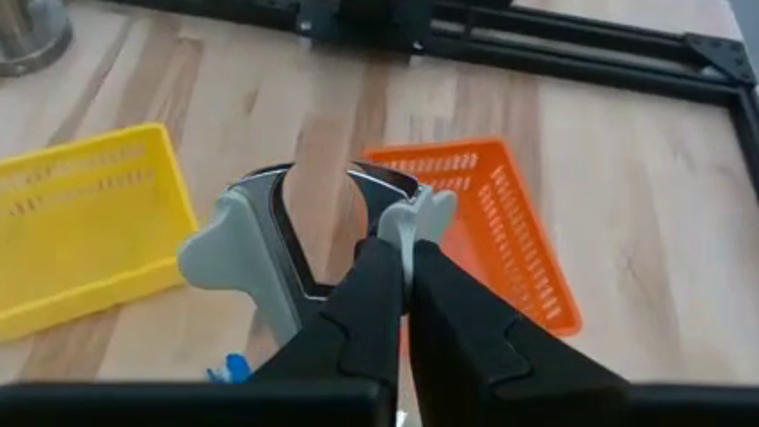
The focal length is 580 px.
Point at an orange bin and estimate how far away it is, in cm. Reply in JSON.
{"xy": [479, 228], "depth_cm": 45.1}
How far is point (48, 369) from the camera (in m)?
0.36
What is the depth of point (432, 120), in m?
0.52
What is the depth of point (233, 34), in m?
0.55
